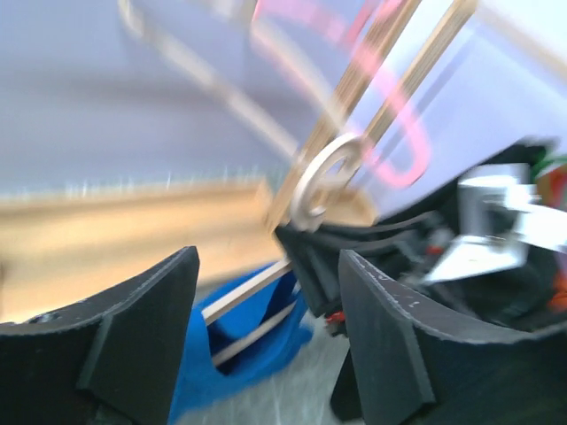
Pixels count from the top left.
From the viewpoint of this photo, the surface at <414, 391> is 0.07 m away.
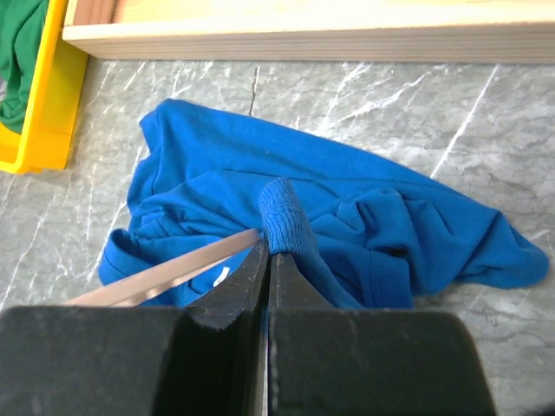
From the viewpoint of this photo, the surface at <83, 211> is 0.44 m away.
